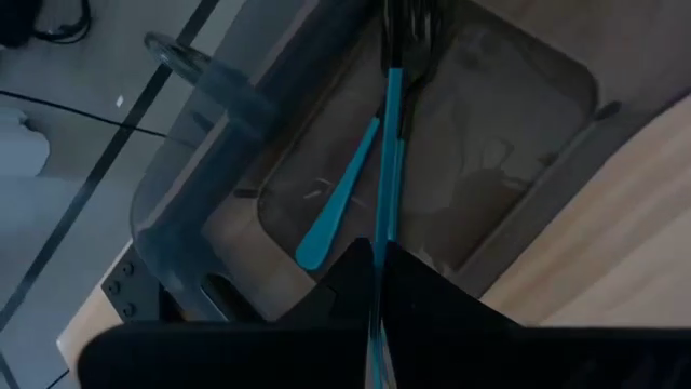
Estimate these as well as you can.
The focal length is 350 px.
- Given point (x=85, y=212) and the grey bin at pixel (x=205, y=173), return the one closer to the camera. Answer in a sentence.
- Of point (x=85, y=212) and the grey bin at pixel (x=205, y=173), nearest the camera position is the grey bin at pixel (x=205, y=173).
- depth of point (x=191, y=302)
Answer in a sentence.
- The distance between the lens and point (x=191, y=302) is 15.5 cm.
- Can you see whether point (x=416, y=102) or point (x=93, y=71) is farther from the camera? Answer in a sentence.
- Given point (x=416, y=102) and point (x=93, y=71), the farther one from the lens is point (x=93, y=71).
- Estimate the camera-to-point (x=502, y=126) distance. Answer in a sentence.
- The estimated depth of point (x=502, y=126) from the camera is 17.6 cm.
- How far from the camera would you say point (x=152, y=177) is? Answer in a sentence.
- The distance between the lens and point (x=152, y=177) is 18.3 cm.
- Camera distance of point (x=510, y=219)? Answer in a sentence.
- Along the camera's viewing axis, point (x=510, y=219) is 17.5 cm out.
